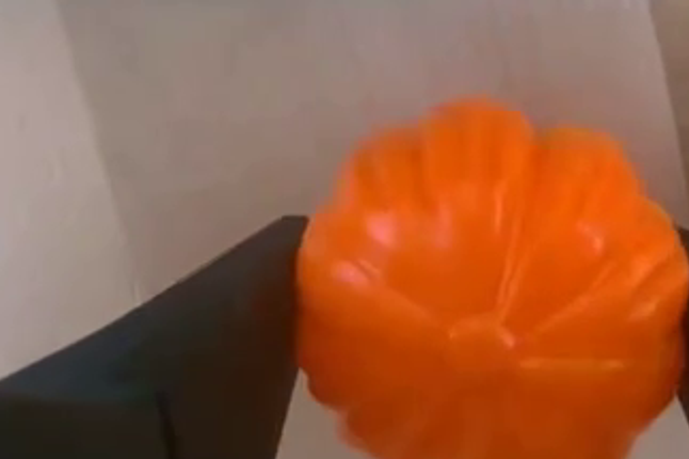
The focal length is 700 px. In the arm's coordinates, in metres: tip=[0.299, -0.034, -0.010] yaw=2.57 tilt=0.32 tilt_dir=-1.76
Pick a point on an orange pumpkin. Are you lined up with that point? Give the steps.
Orange pumpkin: at (491, 329)
Where the gripper would land: (481, 271)
Gap right in the image ≈ 0.002 m
Gap up in the image ≈ 0.000 m
Image right, in the arm's axes = (cos(yaw), sin(yaw)) = (cos(2.57), sin(2.57)) = (-0.841, 0.541)
Image up, in the arm's axes = (-sin(yaw), cos(yaw)) = (-0.541, -0.841)
Move = gap right × image right + gap up × image up = 0.002 × (-0.841, 0.541) + 0.000 × (-0.541, -0.841) = (-0.002, 0.001) m
New position = tip + move = (0.299, -0.034) + (-0.002, 0.001) = (0.297, -0.033) m
Distance to move = √((-0.002)² + 0.001²) = 0.002 m
Lined up (within 0.02 m)? 0.002 < 0.02, so yes
